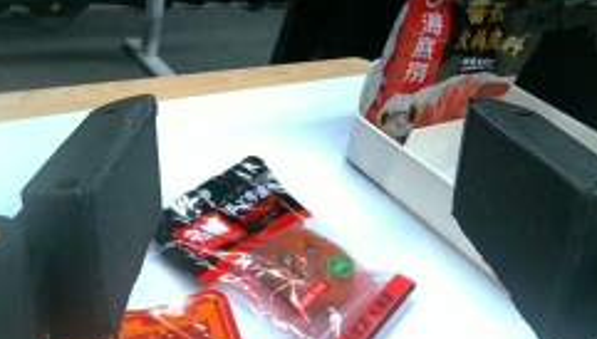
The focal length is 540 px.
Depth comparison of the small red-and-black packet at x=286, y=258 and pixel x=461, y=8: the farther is pixel x=461, y=8.
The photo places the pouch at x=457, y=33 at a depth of 43.1 cm.
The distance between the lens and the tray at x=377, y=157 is 45.4 cm.
